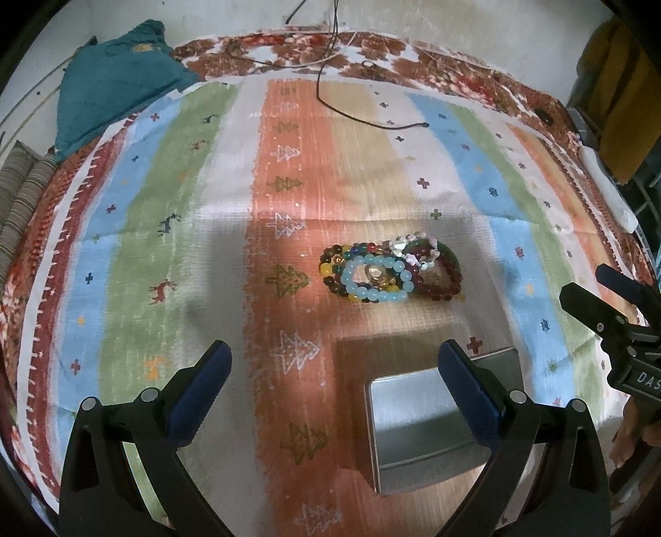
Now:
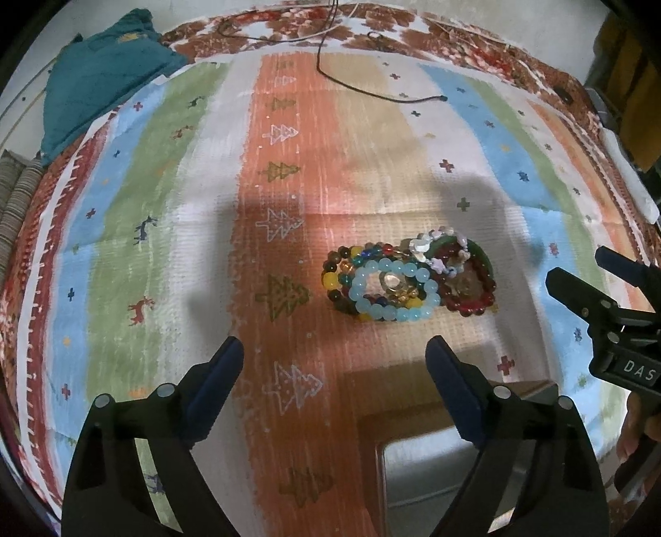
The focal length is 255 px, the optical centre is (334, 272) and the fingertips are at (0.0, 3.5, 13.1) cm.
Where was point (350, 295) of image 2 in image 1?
[342, 280]
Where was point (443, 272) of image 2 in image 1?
[416, 264]
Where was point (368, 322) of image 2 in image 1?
[355, 302]
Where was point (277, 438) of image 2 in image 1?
[280, 395]
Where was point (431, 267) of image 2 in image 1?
[406, 260]
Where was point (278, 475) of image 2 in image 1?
[279, 430]
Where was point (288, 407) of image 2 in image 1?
[290, 368]
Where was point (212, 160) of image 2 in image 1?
[228, 171]
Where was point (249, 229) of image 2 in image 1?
[261, 229]
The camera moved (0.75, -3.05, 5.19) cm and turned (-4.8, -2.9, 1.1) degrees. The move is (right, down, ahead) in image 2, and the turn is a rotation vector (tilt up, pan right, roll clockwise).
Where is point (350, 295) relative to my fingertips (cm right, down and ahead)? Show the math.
In image 1: (342, 280)
Lens distortion: small
Without the rotation = (342, 280) rotated by (4.8, 2.9, -1.1) degrees = (355, 258)
Parallax in y = 258 - 295 = -37 px
Pixels from centre = 258 - 272 = -14 px
Depth = (focal length * move down - pixels from centre * move ahead) / parallax = (255 * (-3.05) - (-14) * 5.19) / (-37) = (-777.75 - (-72.66)) / (-37) = -705.09 / (-37) = 19.1 cm
Right of the camera = (x - centre x) * depth / focal length = (350 - 334) * 19.1 / 255 = 1.2 cm
Down from the camera = (y - centre y) * depth / focal length = (295 - 272) * 19.1 / 255 = 1.7 cm
Offset = (right, down, depth) - fingertips = (1.2, 1.7, 19.1) - (0.0, 3.5, 13.1) = (1.2, -1.8, 6.0) cm
Is that point where the fingertips would close? no
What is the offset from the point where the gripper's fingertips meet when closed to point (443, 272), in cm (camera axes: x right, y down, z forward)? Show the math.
In image 1: (416, 264)
Lens distortion: small
Without the rotation = (416, 264) rotated by (4.8, 2.9, -1.1) degrees = (431, 240)
Parallax in y = 240 - 272 = -32 px
Pixels from centre = 240 - 272 = -32 px
Depth = (focal length * move down - pixels from centre * move ahead) / parallax = (255 * (-3.05) - (-32) * 5.19) / (-32) = (-777.75 - (-166.08)) / (-32) = -611.67 / (-32) = 19.1 cm
Right of the camera ~ 8.7 cm
Down from the camera ~ -0.1 cm
Offset = (right, down, depth) - fingertips = (8.7, -0.1, 19.1) - (0.0, 3.5, 13.1) = (8.7, -3.6, 6.0) cm
Is that point where the fingertips would close? no
